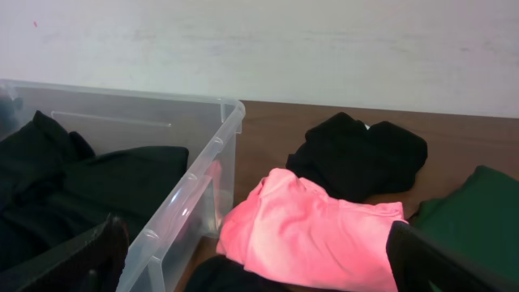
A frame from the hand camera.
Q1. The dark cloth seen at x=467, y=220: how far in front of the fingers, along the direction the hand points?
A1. around 11.8 centimetres

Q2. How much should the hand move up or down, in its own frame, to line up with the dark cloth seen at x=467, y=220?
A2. down: 9.1 centimetres

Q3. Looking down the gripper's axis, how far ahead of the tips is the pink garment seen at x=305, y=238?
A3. around 10.8 centimetres

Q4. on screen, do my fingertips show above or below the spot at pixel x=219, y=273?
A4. above

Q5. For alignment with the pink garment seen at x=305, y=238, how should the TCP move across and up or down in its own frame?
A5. right: 4.2 centimetres, then down: 10.2 centimetres

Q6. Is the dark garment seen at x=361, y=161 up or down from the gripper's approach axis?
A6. down

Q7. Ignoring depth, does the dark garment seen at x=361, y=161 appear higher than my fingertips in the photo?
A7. yes

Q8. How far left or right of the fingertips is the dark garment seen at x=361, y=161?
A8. right: 13.5 centimetres

